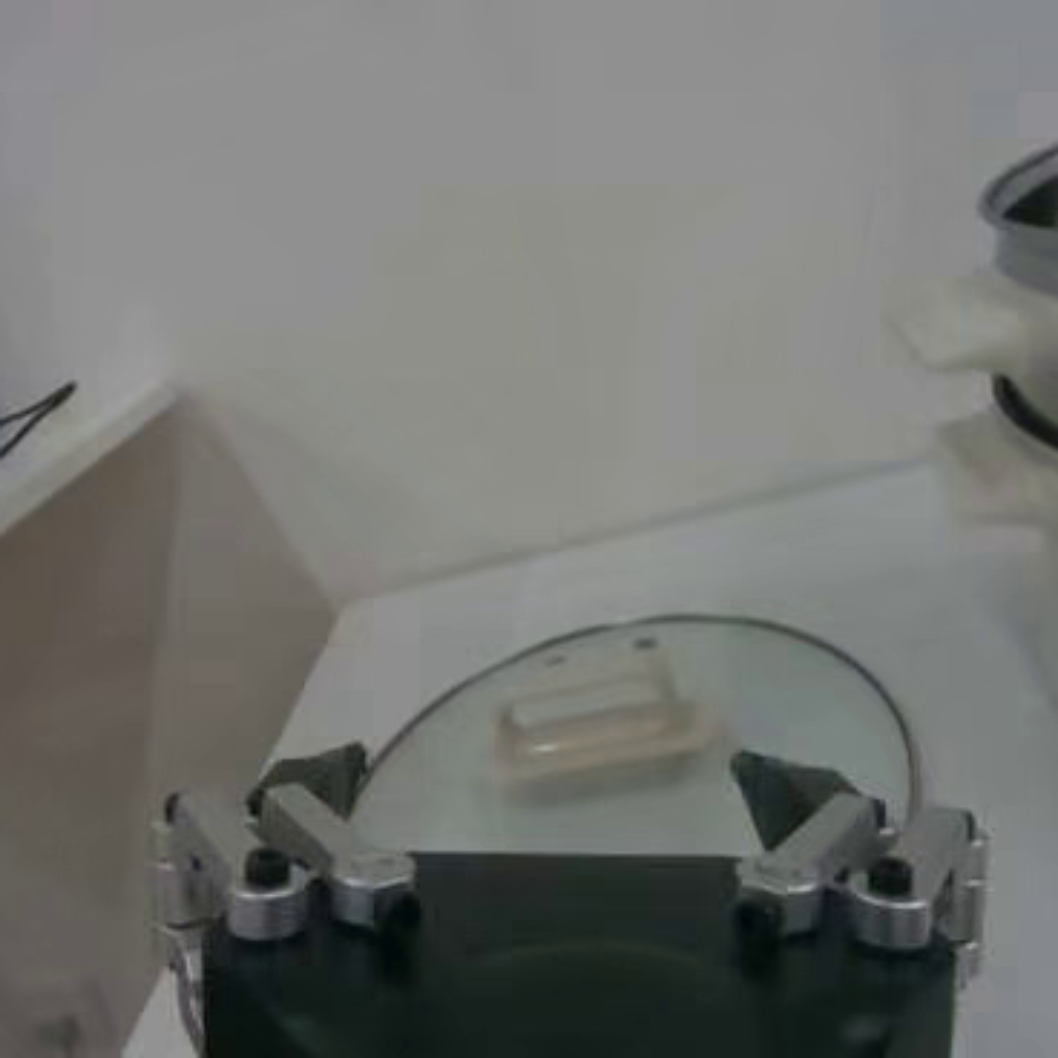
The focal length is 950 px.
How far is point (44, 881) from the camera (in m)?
0.918
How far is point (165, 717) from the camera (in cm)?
82.0
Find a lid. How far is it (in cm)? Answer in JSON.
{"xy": [564, 757], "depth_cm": 43.9}
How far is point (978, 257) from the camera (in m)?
0.595
